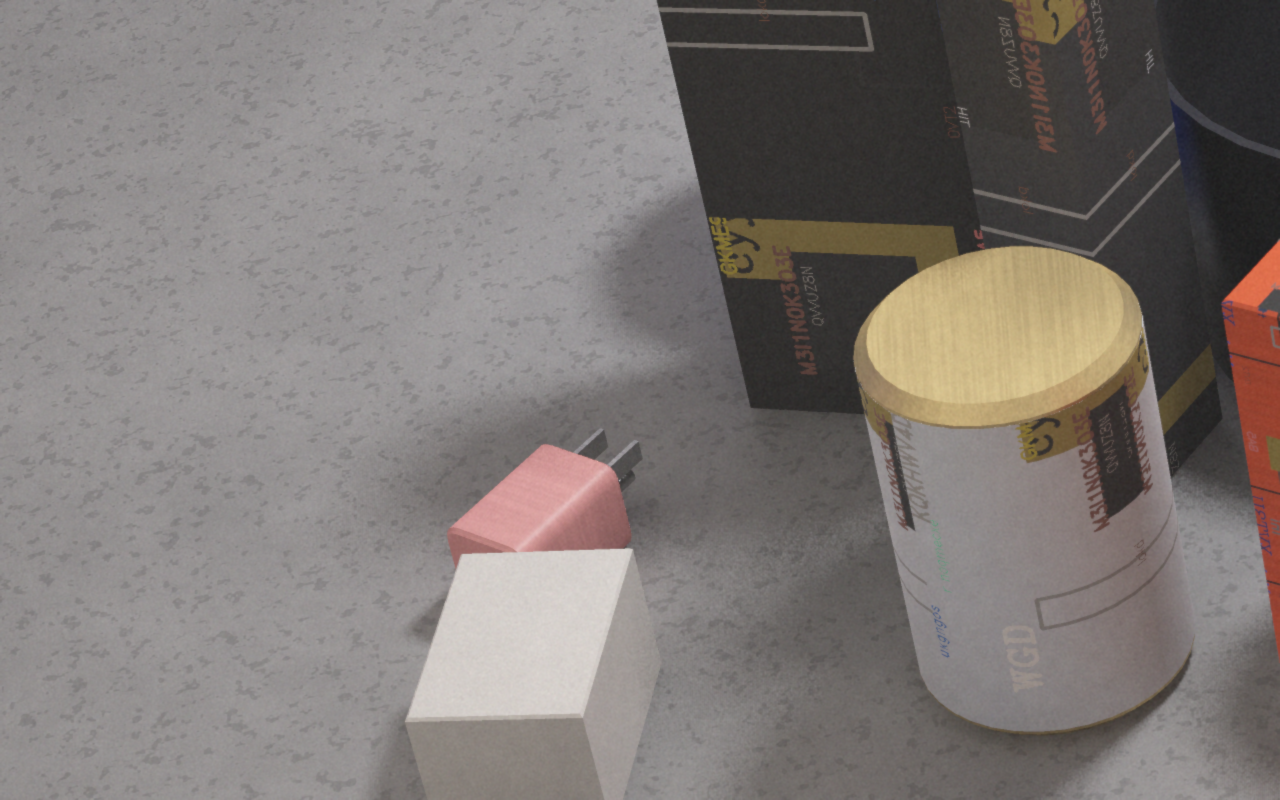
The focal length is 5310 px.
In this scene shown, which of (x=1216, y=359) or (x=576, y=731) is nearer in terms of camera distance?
(x=576, y=731)

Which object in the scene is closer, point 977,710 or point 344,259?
point 977,710

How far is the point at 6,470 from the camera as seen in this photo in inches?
61.94

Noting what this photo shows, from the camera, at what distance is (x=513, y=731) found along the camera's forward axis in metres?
1.37

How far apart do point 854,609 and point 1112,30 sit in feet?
0.58

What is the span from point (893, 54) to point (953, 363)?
0.12 m

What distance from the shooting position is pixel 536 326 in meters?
1.58

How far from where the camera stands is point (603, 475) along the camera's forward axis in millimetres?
1467

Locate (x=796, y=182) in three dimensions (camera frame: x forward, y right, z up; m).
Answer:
(1.466, 0.043, 0.060)

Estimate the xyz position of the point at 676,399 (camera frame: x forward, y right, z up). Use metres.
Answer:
(1.536, 0.011, 0.000)

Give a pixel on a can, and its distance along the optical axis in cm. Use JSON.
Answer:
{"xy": [1027, 489], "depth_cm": 133.2}

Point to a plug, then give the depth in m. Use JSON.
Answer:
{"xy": [553, 504], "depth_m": 1.459}

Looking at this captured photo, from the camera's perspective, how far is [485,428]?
60.75 inches

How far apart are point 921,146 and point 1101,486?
0.14 meters

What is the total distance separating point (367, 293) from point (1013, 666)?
31.8 centimetres

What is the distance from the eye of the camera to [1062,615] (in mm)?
1357

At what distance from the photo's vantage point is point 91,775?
145.1 cm

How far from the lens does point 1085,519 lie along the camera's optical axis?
1.34 meters

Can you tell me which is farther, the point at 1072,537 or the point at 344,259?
the point at 344,259
